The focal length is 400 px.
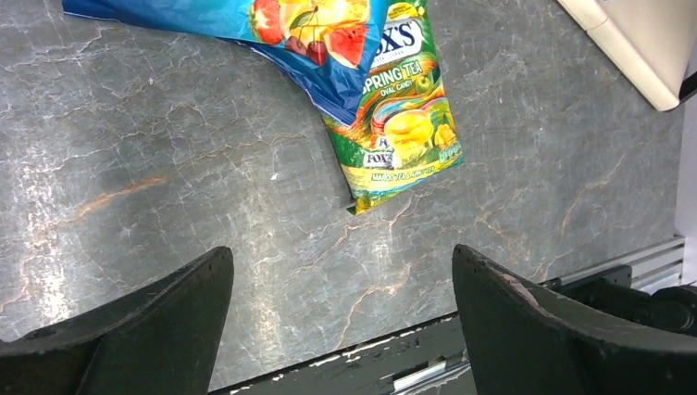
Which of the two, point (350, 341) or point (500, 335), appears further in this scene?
point (350, 341)

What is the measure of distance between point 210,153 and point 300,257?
0.109 metres

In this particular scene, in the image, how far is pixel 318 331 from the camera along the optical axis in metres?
0.346

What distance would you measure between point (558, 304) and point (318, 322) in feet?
0.919

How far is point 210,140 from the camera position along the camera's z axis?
0.284m

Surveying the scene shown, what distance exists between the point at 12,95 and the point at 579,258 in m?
0.621

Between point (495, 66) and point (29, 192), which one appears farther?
point (495, 66)

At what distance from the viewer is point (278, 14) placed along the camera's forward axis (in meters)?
0.250

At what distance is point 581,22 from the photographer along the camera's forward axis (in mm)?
477

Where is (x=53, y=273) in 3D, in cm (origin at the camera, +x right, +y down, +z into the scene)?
(-18.3, 4.7, 24.3)

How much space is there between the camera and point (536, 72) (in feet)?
1.505

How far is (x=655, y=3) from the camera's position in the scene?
52.5cm

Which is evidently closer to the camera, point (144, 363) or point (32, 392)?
point (32, 392)

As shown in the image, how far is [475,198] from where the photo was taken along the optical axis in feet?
1.410

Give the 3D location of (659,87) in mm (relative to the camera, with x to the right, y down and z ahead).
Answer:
(437, -154, 561)

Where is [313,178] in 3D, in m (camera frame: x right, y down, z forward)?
(-0.029, -0.015, 0.328)

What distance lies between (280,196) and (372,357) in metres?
0.183

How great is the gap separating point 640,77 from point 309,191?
0.509 meters

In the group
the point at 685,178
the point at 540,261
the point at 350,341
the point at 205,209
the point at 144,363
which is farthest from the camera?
the point at 685,178

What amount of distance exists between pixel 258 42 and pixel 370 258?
0.679 ft

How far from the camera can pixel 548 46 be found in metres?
0.465

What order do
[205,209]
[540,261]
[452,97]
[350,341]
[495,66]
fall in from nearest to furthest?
1. [205,209]
2. [350,341]
3. [452,97]
4. [495,66]
5. [540,261]

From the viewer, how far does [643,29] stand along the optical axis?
0.517 metres
